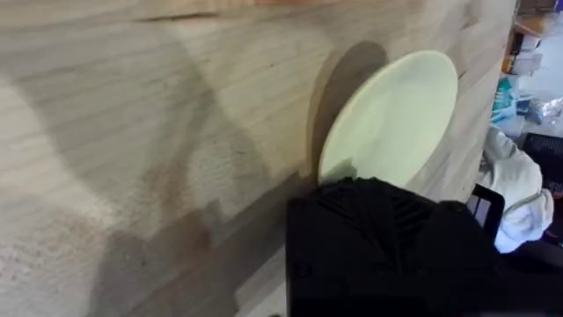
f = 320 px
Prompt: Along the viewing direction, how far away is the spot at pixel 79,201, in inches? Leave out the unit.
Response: 4

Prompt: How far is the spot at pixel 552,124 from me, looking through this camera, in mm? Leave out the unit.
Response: 1814

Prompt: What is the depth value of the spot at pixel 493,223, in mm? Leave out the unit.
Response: 1114

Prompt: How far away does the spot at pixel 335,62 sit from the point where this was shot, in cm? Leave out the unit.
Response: 18

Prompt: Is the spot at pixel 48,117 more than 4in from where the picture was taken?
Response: No

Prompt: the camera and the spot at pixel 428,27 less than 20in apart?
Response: Yes

